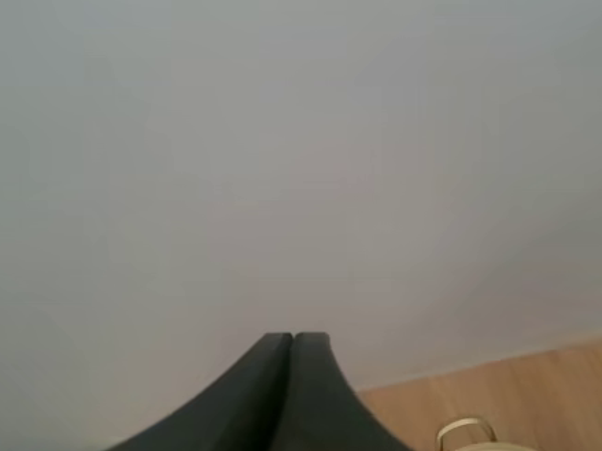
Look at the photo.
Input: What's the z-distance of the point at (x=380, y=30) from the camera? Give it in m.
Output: Approx. 0.303 m
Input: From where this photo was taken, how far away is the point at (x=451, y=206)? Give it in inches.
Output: Approx. 16.1 in
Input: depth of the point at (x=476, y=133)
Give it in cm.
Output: Approx. 35.9 cm
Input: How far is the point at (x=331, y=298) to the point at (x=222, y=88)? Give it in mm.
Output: Approx. 226 mm
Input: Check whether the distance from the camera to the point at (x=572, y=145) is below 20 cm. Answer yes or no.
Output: No
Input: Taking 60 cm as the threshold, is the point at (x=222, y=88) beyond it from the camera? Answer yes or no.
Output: No
